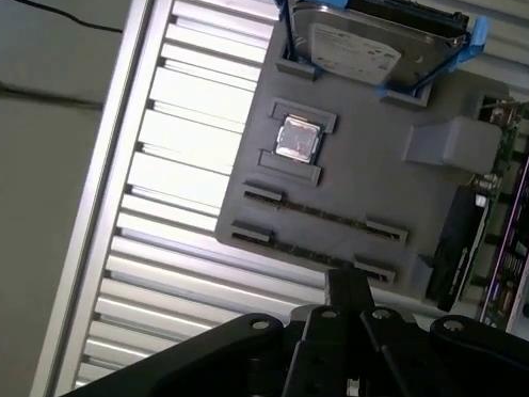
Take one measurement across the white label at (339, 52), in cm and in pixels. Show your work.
Actual size ≈ 5.9 cm
Edge pixels: (311, 43), (391, 69)
Apparent size = √((391 − 311)² + (69 − 43)²) = 84 px
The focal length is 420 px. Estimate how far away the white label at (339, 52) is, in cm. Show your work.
Depth = focal length × actual size ÷ apparent size = 420 × 5.9 ÷ 84 = 29.5 cm
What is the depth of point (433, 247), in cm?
37.0
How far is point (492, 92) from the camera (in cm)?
37.4
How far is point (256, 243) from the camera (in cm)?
35.2
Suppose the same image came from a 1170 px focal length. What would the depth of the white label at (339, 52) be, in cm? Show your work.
Depth = focal length × actual size ÷ apparent size = 1170 × 5.9 ÷ 84 = 82.2 cm
